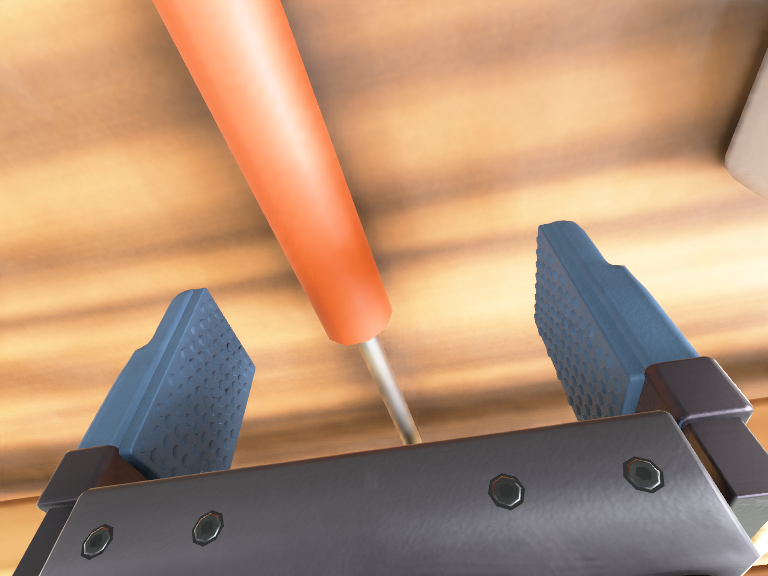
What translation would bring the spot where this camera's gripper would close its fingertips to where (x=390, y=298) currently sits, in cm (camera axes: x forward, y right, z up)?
(4.7, 0.4, 0.1)

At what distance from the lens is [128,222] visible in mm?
153

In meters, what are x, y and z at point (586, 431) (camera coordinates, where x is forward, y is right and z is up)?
(0.061, 0.029, -0.021)

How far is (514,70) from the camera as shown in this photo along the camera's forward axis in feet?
0.41

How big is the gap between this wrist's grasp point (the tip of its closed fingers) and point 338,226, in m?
0.03

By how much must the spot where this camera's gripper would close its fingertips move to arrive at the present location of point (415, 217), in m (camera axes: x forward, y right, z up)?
(0.023, 0.013, 0.031)

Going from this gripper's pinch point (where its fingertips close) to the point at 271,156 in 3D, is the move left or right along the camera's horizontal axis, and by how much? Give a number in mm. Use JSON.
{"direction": "left", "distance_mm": 28}

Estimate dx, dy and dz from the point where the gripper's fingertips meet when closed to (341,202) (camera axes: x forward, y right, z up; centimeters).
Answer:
(-0.4, -1.1, 3.1)

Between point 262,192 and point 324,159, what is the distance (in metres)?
0.02

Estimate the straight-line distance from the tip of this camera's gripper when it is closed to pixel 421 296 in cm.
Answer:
5.0

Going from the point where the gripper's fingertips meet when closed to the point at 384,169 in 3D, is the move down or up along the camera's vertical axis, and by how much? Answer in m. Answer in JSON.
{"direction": "up", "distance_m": 0.045}

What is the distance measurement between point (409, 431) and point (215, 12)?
0.604 ft

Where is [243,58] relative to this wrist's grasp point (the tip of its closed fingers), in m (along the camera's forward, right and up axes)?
(-0.035, -0.030, 0.057)

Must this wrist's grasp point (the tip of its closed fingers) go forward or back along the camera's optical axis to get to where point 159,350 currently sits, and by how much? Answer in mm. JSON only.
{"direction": "back", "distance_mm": 26}

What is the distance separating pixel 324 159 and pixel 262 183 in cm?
1.8

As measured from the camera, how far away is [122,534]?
64mm

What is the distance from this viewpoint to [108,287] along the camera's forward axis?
0.561ft

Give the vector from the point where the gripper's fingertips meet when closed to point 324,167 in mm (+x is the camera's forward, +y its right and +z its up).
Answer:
(-12, -15, 39)

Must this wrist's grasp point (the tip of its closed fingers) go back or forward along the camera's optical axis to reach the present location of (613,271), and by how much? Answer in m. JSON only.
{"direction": "back", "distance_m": 0.037}

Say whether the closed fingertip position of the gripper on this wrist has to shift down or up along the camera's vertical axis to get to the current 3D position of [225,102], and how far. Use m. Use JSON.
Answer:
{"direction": "up", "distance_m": 0.050}
